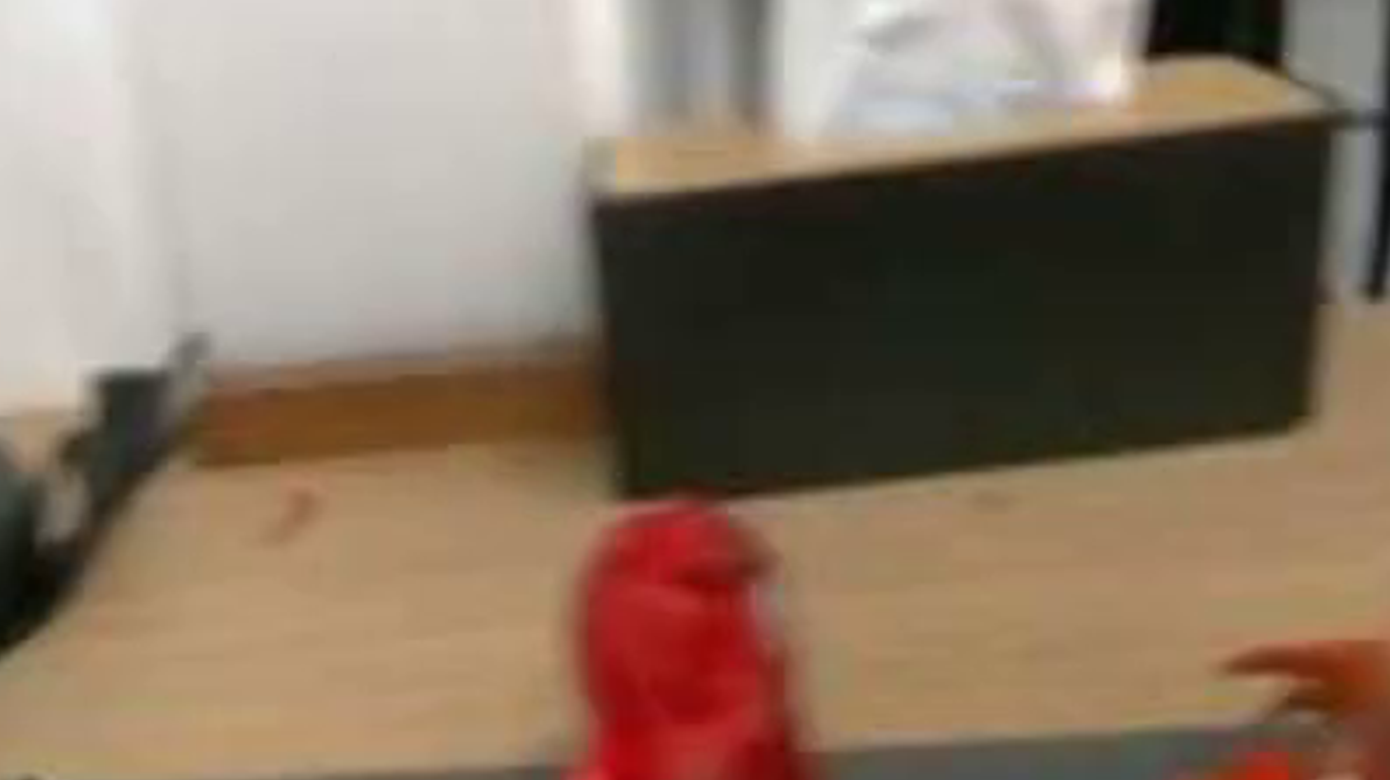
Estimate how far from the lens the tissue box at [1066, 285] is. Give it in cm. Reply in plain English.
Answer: The distance from the camera to the tissue box at [1066, 285] is 52cm.
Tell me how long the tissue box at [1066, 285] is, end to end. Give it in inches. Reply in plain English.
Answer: A ruler laid along the tissue box at [1066, 285] would read about 9in.
